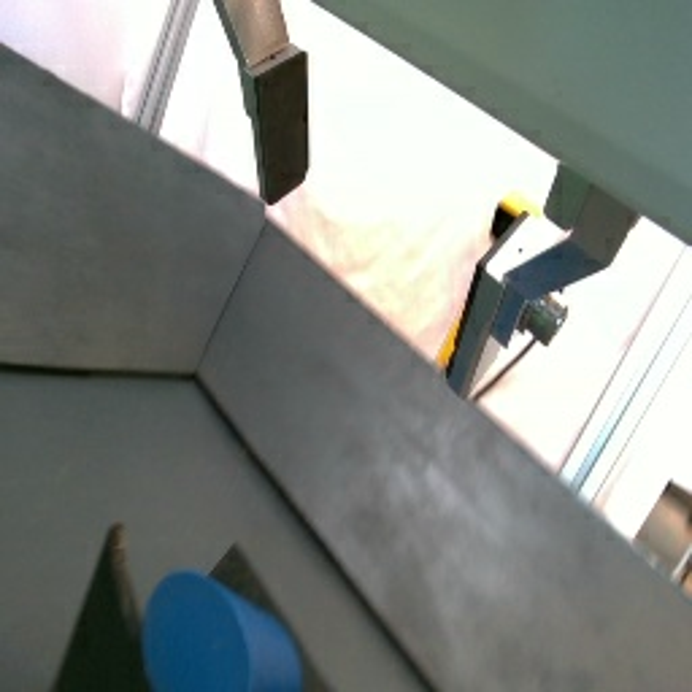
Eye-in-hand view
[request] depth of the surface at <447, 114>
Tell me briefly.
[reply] Its depth is about 22.9 inches.
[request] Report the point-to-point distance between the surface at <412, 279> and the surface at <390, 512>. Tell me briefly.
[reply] Close to 10.7 inches.
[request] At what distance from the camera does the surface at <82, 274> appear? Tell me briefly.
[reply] It's roughly 15.2 inches from the lens.
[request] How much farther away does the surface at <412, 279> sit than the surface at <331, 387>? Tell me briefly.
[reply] That's about 4.6 inches.
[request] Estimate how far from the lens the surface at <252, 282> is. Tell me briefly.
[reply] That's 22.0 inches.
